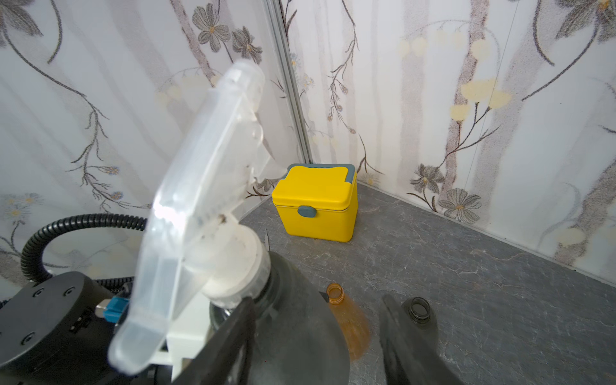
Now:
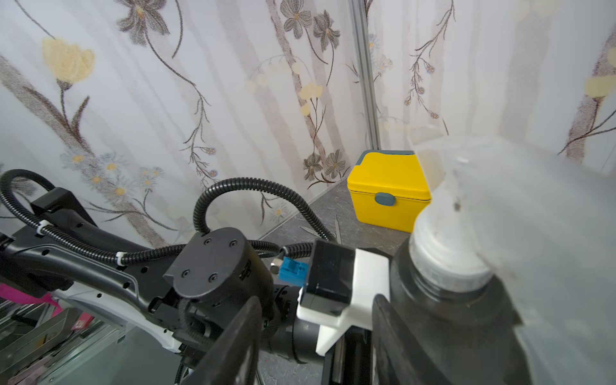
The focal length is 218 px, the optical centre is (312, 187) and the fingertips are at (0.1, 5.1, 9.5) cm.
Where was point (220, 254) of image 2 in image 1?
[48, 307]
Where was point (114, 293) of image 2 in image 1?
out of view
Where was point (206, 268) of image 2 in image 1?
[25, 326]
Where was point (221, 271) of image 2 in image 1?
[41, 329]
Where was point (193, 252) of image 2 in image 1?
[16, 309]
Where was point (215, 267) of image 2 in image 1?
[36, 324]
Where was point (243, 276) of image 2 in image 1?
[77, 327]
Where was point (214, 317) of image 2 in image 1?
[44, 381]
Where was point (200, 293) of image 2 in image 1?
[4, 361]
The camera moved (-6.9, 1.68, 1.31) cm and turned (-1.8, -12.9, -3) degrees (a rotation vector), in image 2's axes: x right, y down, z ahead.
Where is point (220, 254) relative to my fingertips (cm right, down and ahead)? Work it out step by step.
In image 1: (48, 307)
Lens distortion: small
Corrected for the turn = (48, 307) rotated by (1.8, 12.9, 3) degrees = (143, 266)
Shift in x = 143 - 220 = -77 px
Pixels from centre = 143 - 312 = -169 px
Depth = (focal length × move right - pixels from centre × move ahead) / shift = (218 × (-6.9) - (-169) × 1.31) / (-77) = (-1504.2 - (-221.39)) / (-77) = -1282.81 / (-77) = 16.7 cm
Right of the camera ≈ -7.0 cm
Down from the camera ≈ 4.8 cm
Offset = (right, down, depth) - fingertips = (-7.0, 4.8, 16.7) - (0.1, 5.1, 9.5) = (-7.1, -0.3, 7.2) cm
Is that point where the fingertips would close? no
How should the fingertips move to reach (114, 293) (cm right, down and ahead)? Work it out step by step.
In image 1: out of view, so can't triangulate
Depth ≈ 23.5 cm
Right of the camera ≈ -21.4 cm
Down from the camera ≈ 10.8 cm
Offset = (right, down, depth) - fingertips = (-21.4, 10.8, 23.5) - (0.1, 5.1, 9.5) = (-21.5, 5.7, 14.0) cm
Is that point where the fingertips would close? no
